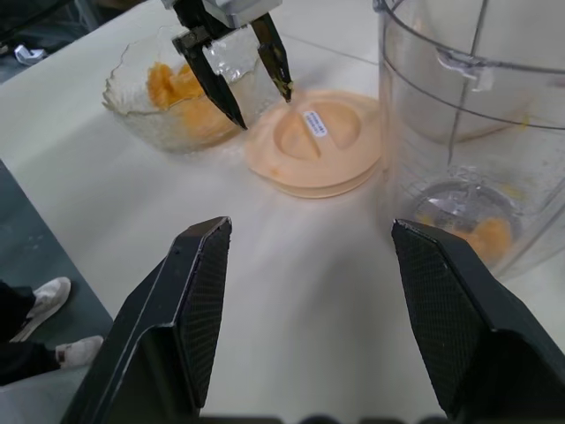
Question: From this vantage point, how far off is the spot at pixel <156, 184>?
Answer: Roughly 33.9 centimeters from the viewpoint.

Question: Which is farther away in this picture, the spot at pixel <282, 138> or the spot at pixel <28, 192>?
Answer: The spot at pixel <28, 192> is more distant.

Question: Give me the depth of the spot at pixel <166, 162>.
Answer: I'd say 35.5 centimeters.

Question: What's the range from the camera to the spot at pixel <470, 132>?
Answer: About 12.3 centimeters from the camera.

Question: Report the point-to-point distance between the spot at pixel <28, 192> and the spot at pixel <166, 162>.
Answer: It's about 16.8 centimeters.

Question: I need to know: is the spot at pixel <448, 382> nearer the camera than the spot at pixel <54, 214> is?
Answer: yep

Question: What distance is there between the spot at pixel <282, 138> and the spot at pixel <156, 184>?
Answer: 13.1 centimeters

